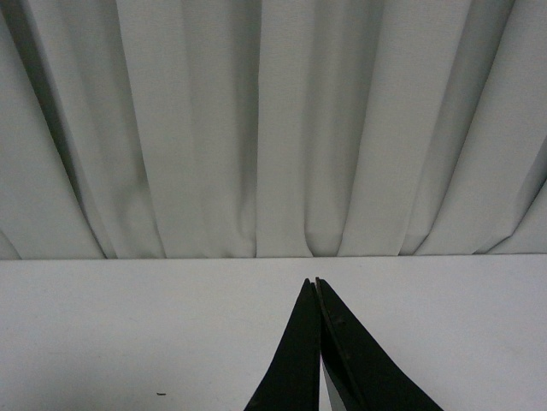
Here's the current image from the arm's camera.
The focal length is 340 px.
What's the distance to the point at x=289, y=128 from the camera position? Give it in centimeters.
The camera is 40.0 centimeters from the point at x=289, y=128.
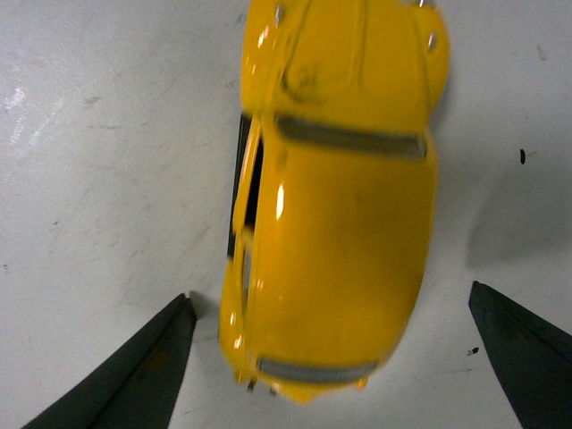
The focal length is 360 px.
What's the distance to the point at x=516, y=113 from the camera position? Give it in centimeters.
The camera is 10.7 centimeters from the point at x=516, y=113.
